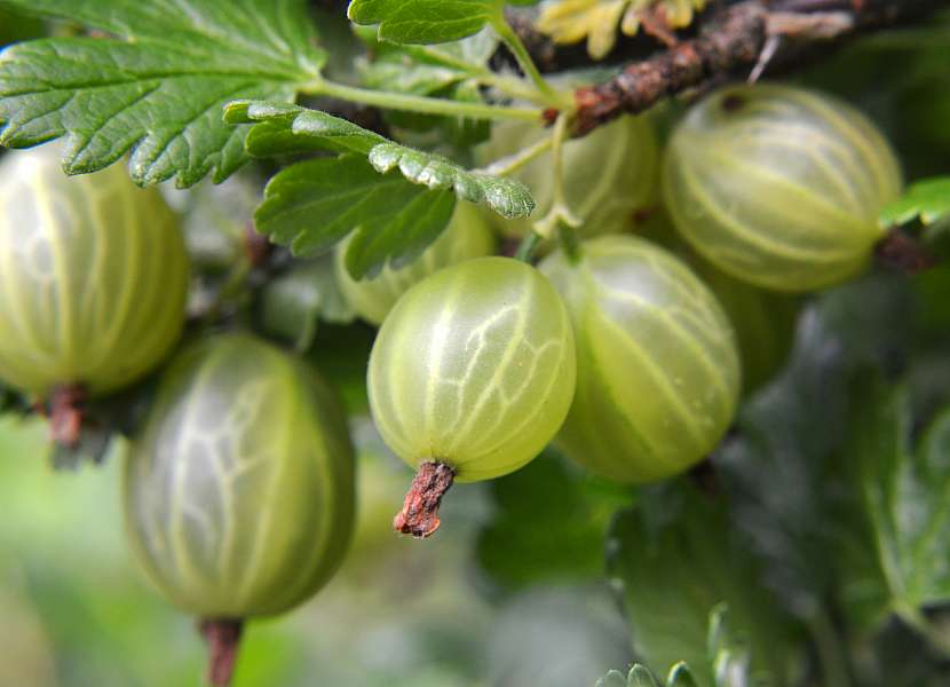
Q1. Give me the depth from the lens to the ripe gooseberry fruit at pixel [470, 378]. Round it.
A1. About 13 cm

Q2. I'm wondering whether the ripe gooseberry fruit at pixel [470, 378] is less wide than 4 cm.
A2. Yes

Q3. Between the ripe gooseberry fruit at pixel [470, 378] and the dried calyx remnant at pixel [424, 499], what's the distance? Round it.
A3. About 1 cm

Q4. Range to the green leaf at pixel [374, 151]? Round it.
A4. About 13 cm

